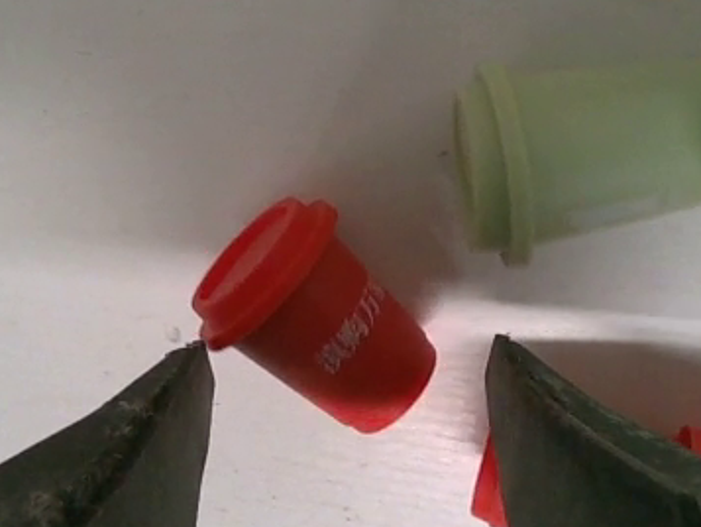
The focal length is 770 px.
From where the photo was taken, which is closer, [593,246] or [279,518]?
[593,246]

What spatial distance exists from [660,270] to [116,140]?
11.6 centimetres

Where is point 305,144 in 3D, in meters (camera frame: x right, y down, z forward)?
(-0.010, -0.025, 0.158)

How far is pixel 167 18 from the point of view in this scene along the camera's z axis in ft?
0.509

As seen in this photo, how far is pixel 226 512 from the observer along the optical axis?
19.5 cm

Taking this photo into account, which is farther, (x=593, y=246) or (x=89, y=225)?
(x=89, y=225)

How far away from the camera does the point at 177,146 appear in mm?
164

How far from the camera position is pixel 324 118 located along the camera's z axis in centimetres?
15.6

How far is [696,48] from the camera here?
0.138 metres

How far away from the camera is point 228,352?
0.589ft

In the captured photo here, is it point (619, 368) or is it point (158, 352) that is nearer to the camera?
point (619, 368)

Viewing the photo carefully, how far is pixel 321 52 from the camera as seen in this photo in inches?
5.96

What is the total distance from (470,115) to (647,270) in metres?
0.055

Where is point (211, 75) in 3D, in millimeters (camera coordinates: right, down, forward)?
(-29, -39, 157)

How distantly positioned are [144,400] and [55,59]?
8.5cm

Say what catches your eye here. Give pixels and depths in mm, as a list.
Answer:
- red capsule (315,311): 134 mm

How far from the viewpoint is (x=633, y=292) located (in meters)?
0.156

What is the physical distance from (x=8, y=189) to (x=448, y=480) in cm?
12.3
